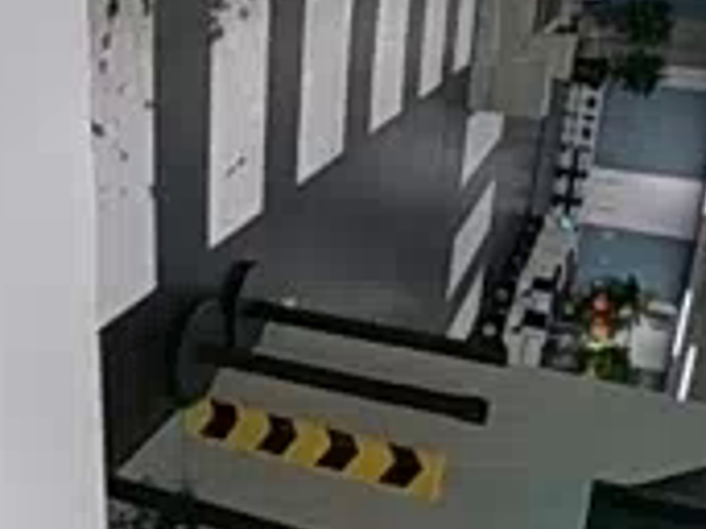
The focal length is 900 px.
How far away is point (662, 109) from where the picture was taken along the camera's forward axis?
14818 mm

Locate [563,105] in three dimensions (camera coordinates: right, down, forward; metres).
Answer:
(3.397, -2.603, 14.849)

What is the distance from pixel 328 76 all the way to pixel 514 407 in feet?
4.731

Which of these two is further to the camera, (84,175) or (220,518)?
(220,518)

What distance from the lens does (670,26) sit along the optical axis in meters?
14.490

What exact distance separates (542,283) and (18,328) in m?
10.814

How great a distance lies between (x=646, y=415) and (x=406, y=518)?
0.867 metres

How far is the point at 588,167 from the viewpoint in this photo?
15392 millimetres

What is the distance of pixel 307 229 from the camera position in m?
3.602

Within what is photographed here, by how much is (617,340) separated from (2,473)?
11.100 metres

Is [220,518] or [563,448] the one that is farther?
[563,448]

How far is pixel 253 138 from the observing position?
2.897m

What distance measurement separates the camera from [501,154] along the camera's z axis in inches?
352.80

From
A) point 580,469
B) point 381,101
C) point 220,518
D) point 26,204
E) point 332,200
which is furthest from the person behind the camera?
point 381,101

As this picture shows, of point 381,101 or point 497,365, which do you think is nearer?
point 497,365

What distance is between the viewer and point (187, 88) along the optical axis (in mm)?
2392

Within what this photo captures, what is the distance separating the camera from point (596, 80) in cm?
1487.8

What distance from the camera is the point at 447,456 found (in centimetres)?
267.0

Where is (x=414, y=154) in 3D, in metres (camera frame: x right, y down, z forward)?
(0.349, -0.640, 5.257)

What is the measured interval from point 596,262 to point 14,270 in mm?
15727

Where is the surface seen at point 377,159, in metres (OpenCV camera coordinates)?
(0.113, -0.522, 4.443)

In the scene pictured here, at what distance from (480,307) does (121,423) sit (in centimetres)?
763.3

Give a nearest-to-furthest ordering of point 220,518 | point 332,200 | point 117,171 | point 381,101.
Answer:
1. point 220,518
2. point 117,171
3. point 332,200
4. point 381,101
